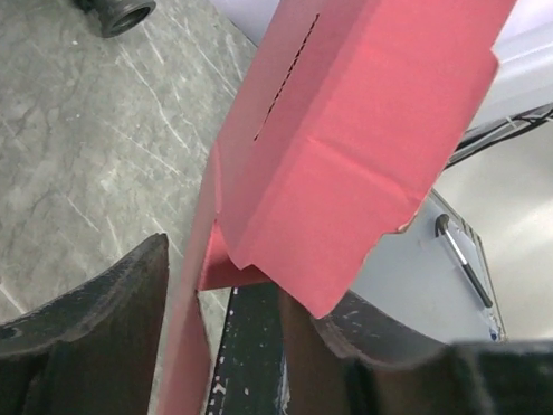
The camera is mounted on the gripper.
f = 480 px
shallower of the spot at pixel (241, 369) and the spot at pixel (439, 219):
The spot at pixel (241, 369).
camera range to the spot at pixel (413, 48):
8 centimeters.
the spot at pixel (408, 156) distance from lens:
9 centimeters.
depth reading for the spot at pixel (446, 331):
67 centimeters.
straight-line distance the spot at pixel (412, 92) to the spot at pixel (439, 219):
80 centimeters.
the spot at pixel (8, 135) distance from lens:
30 centimeters.
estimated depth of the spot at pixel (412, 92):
8 centimeters.
